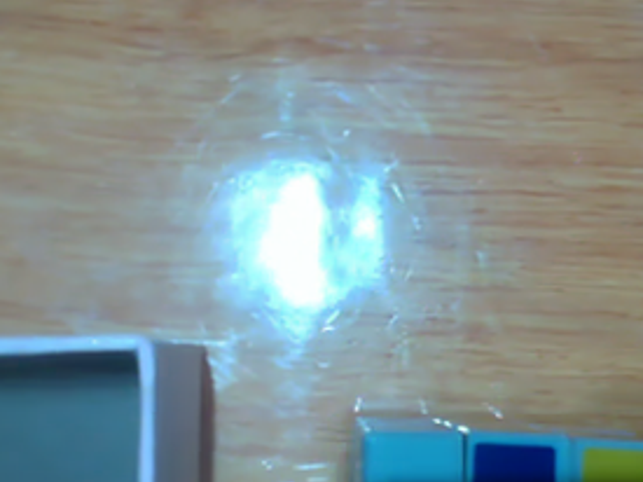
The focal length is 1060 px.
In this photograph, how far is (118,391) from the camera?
0.823ft

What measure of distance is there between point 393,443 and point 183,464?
0.046m

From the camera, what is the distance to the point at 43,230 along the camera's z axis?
257 millimetres

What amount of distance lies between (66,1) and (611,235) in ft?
0.471

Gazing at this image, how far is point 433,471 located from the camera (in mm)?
187

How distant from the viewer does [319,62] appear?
0.261 meters

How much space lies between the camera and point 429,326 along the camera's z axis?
25.4 centimetres

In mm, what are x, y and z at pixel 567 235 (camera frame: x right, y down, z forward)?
(59, -1, 256)

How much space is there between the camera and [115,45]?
0.858ft

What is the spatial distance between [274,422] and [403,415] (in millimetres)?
31

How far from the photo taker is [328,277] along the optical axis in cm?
25.5

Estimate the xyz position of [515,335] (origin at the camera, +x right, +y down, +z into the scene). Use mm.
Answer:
(47, 23, 253)

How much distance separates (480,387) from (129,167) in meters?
0.100

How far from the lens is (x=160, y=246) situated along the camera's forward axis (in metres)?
0.256

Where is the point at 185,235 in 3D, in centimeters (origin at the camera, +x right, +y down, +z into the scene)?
(-3.3, -0.1, 25.6)

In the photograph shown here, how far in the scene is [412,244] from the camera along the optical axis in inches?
10.07

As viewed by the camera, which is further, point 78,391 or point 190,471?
point 78,391

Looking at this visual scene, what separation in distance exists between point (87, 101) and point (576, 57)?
11.9 cm

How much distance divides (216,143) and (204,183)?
0.033 ft

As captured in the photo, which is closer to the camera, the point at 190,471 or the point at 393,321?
the point at 190,471
